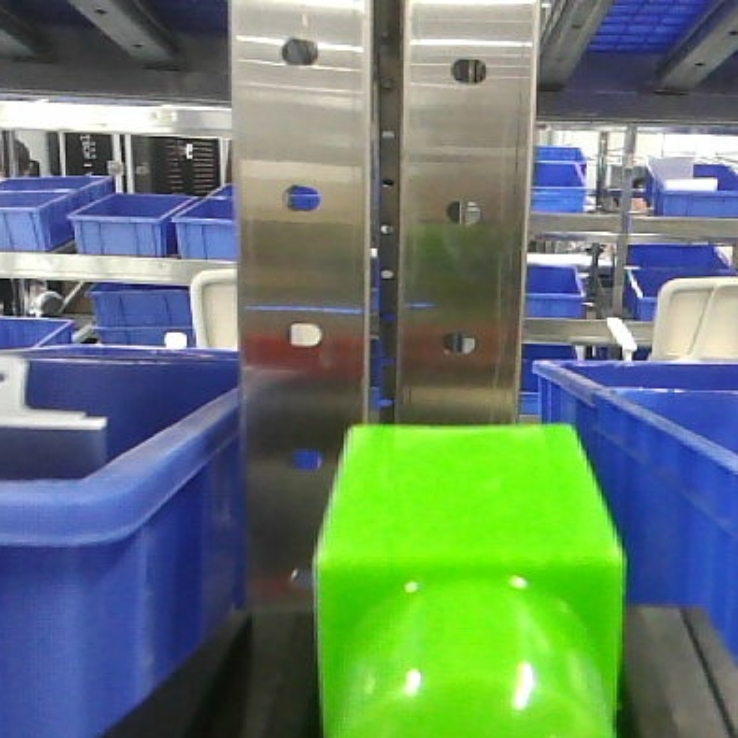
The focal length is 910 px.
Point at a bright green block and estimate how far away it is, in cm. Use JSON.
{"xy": [466, 563], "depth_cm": 9.2}
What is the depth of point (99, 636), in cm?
27.8
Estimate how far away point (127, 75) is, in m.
0.994
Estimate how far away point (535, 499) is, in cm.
10.3
